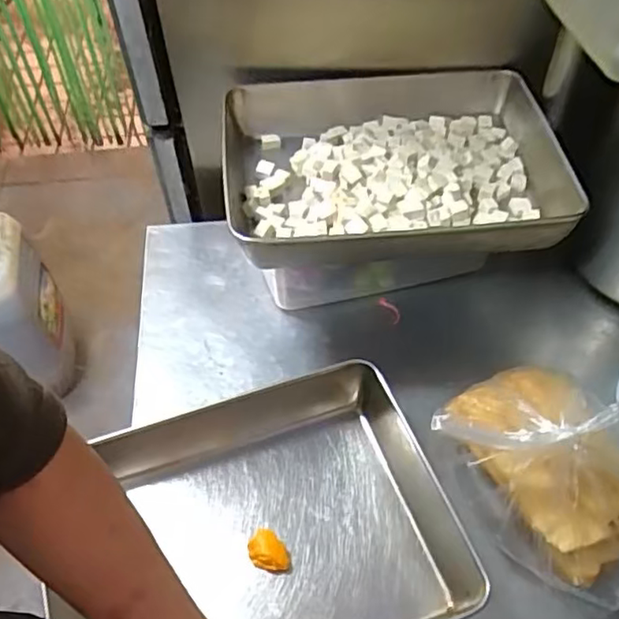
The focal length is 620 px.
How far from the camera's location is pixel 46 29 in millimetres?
2129

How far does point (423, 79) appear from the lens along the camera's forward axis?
2.613ft

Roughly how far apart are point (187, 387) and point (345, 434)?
18.6cm

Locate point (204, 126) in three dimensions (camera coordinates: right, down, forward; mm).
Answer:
(-170, -278, 1086)

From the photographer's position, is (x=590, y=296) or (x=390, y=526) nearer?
(x=390, y=526)

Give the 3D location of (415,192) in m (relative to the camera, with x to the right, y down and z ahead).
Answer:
(0.110, -0.111, 0.687)

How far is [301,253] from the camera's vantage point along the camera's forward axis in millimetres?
628

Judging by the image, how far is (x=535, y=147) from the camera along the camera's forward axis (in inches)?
29.49

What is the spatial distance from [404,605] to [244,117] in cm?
57.5

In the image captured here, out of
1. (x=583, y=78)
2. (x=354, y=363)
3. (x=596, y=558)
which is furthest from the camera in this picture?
(x=583, y=78)

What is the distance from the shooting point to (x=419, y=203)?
2.215 feet

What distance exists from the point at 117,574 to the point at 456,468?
0.335 metres

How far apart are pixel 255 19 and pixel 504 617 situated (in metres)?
0.830

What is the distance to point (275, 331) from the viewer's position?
2.394 feet

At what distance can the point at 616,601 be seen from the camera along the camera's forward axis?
0.504 metres

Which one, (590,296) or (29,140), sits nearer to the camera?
(590,296)

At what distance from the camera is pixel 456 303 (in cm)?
77.0

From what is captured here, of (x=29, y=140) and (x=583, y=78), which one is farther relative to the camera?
(x=29, y=140)

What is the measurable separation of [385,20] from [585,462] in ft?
2.139

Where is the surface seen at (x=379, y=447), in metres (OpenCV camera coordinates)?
(0.073, 0.147, 0.630)

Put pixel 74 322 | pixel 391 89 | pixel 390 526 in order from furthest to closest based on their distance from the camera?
pixel 74 322
pixel 391 89
pixel 390 526

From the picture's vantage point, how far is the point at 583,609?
514mm

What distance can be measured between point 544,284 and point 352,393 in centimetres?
29.6
